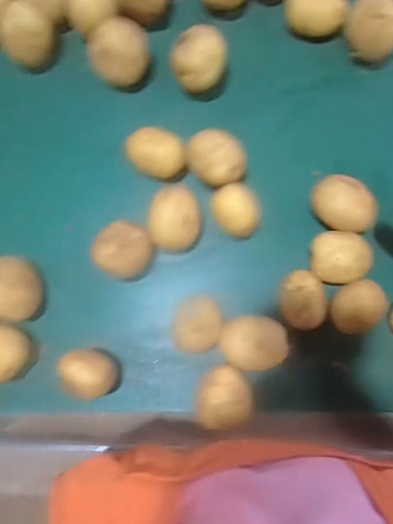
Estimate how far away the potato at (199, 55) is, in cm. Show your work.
Edges: (199, 24), (198, 94)
Actual size ~ 7.0 cm
Size in pixels = sqrt((199 - 198)**2 + (94 - 24)**2) = 70 px
Focal length ~ 420 px
Depth = focal length * actual size / size in pixels = 420 * 7.0 / 70 = 42.0 cm
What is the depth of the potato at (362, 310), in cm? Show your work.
Edges: (330, 306), (387, 306)
Actual size ~ 5.5 cm
Size in pixels = 387 - 330 = 57 px
Depth = focal length * actual size / size in pixels = 420 * 5.5 / 57 = 40.5 cm
